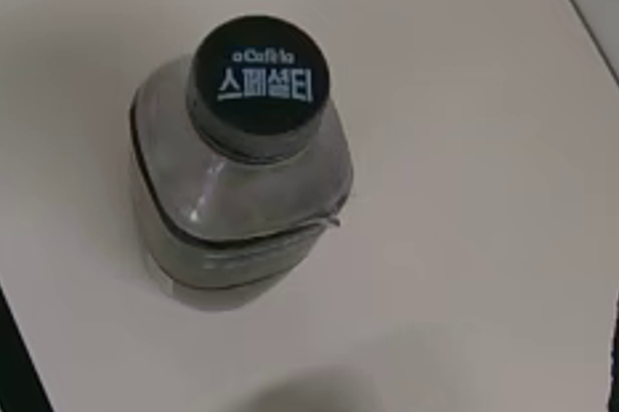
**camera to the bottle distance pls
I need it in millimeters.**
307 mm

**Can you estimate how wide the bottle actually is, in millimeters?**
68 mm

